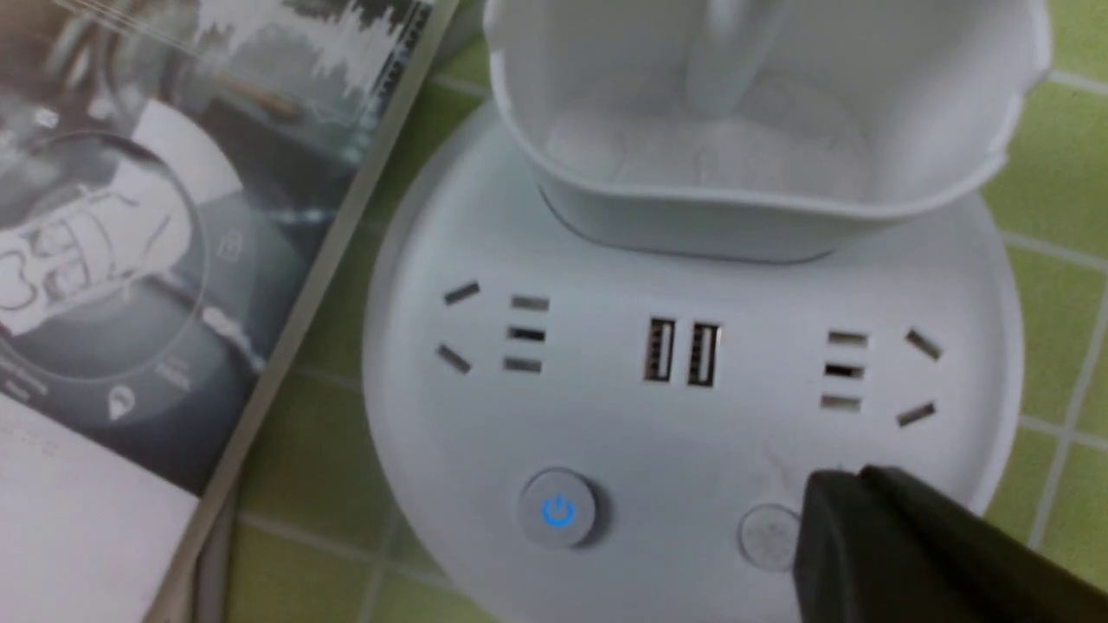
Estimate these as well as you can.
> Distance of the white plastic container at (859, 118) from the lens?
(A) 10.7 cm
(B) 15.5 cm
B
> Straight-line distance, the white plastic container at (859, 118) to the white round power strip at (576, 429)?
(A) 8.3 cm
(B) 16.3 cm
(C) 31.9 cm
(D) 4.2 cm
A
